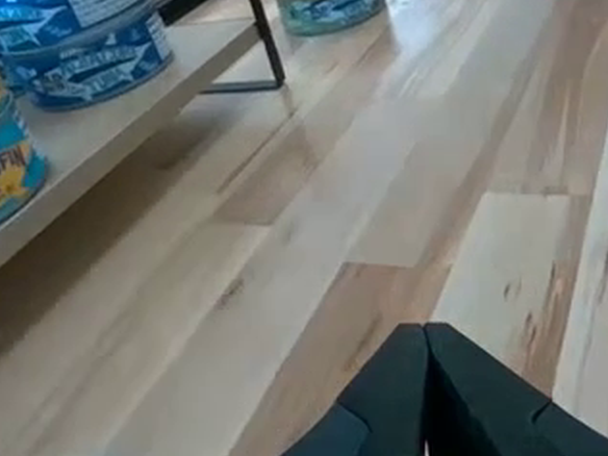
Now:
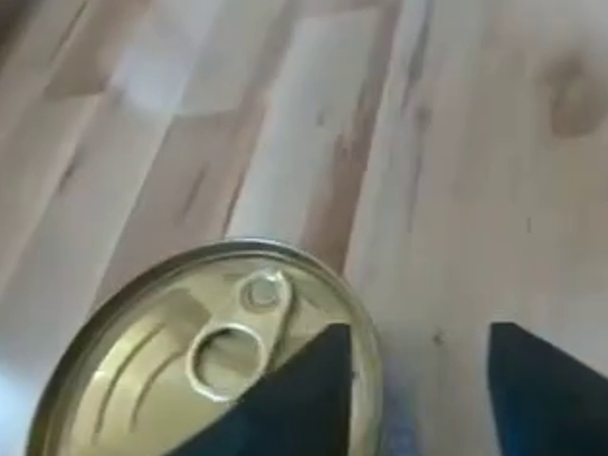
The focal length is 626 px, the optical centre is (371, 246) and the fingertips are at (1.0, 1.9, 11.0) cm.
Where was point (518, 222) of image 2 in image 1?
out of view
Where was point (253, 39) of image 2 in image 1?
[432, 204]
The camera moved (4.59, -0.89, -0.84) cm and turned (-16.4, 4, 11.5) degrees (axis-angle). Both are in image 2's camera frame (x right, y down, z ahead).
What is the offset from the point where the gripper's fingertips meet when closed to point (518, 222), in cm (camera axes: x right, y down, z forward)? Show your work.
Same point in image 1: out of view, so can't triangulate
Estimated depth ≈ 17.4 cm
Right of the camera = (x - centre x) * depth / focal length = (518 - 371) * 17.4 / 626 = 4.1 cm
Down from the camera = (y - centre y) * depth / focal length = (222 - 246) * 17.4 / 626 = -0.7 cm
Offset = (right, down, depth) - fingertips = (4.1, -0.7, 17.4) - (1.0, 1.9, 11.0) = (3.1, -2.6, 6.4) cm
Would the fingertips close on that exact spot? no
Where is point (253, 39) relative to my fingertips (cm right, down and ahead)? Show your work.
Same point in image 1: (432, 204)
Lens distortion: small
With the camera's turn undone = (432, 204) rotated by (16.4, -4, -11.5) degrees = (362, 9)
Shift in x = 362 - 253 = 109 px
Pixels from centre = 362 - 371 = -9 px
Depth = (focal length * move right - pixels from centre * move ahead) / shift = (626 * 4.59 - (-9) * (-0.84)) / 109 = (2873.34 - 7.56) / 109 = 2865.78 / 109 = 26.3 cm
Right of the camera = (x - centre x) * depth / focal length = (253 - 371) * 26.3 / 626 = -5.0 cm
Down from the camera = (y - centre y) * depth / focal length = (39 - 246) * 26.3 / 626 = -8.7 cm
Offset = (right, down, depth) - fingertips = (-5.0, -8.7, 26.3) - (1.0, 1.9, 11.0) = (-6.0, -10.6, 15.3) cm
Would the fingertips close on that exact spot? no
